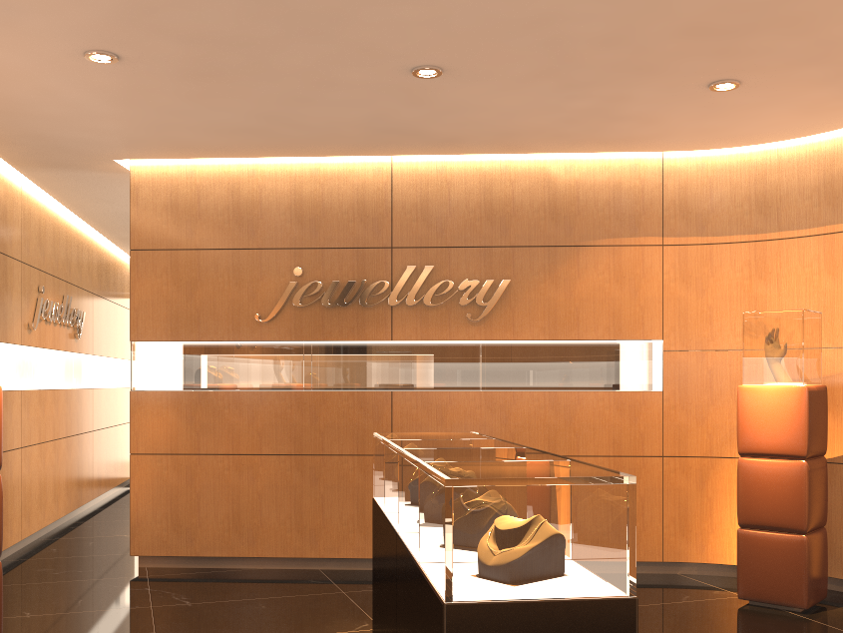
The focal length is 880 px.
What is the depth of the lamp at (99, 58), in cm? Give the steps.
Opposite edges: (84, 55), (118, 60)
Real span ≈ 19.0 cm
Apparent span = √((118 - 84)² + (60 - 55)²) = 34 px
Depth = focal length · real span / apparent span = 880 · 19.0 / 34 = 491.8 cm
